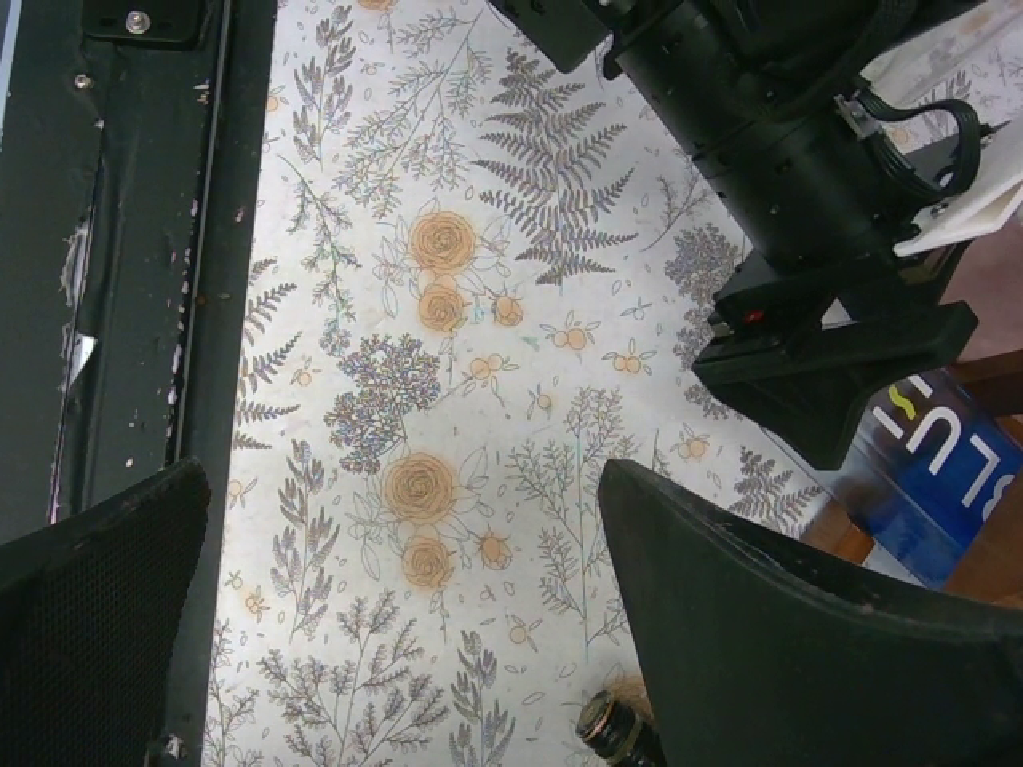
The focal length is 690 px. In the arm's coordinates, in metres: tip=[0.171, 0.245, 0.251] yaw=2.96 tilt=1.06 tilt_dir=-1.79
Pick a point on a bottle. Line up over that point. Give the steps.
Bottle: pixel (616, 734)
Going straight down, the gripper lands at: (389, 501)
Offset right in the picture ≈ 0.111 m
Offset up in the picture ≈ -0.116 m
Picture right, in the arm's axes = (cos(yaw), sin(yaw)) = (cos(2.96), sin(2.96)) = (-0.984, 0.181)
Picture up, in the arm's axes = (-sin(yaw), cos(yaw)) = (-0.181, -0.984)
Move = offset right × picture right + offset up × picture up = 0.111 × (-0.984, 0.181) + (-0.116) × (-0.181, -0.984) = (-0.088, 0.134) m
Target = tip + move = (0.171, 0.245) + (-0.088, 0.134) = (0.083, 0.379) m
Distance to move = √((-0.088)² + 0.134²) = 0.160 m
Already lined up (within 0.02 m)? 0.160 ≥ 0.02, so no
